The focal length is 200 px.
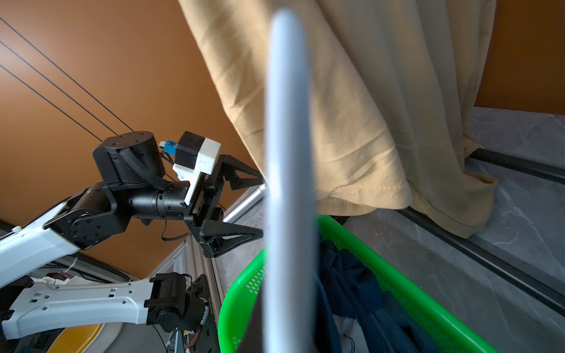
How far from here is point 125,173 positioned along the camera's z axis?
0.835ft

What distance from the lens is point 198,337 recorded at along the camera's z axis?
17.87 inches

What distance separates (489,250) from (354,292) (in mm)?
211

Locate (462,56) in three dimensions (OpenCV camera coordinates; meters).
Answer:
(0.254, -0.147, 0.270)

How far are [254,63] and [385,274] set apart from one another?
282mm

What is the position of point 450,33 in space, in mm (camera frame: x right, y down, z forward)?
(220, -164, 250)

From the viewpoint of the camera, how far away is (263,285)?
0.077 metres

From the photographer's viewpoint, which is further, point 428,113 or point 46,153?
point 46,153

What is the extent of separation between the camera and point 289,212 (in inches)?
3.18

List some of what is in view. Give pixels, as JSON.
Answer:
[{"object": "thin white wire hanger", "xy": [288, 153]}]

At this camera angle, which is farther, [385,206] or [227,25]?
[385,206]

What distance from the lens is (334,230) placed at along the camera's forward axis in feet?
1.107

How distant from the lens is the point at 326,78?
0.347ft

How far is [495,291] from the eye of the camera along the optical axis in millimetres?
261

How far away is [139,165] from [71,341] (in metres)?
0.812

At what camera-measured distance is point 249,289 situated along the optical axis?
0.380 meters

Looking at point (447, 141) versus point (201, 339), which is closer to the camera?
point (447, 141)

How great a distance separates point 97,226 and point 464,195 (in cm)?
48.9
